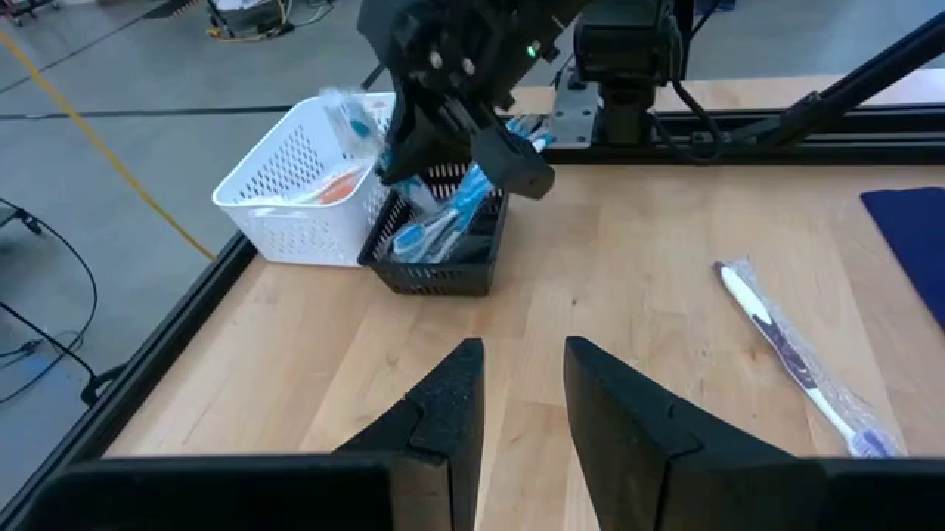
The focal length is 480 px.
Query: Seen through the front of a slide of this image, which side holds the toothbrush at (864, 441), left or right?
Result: right
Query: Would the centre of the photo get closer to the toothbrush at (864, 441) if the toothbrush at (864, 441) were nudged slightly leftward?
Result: yes
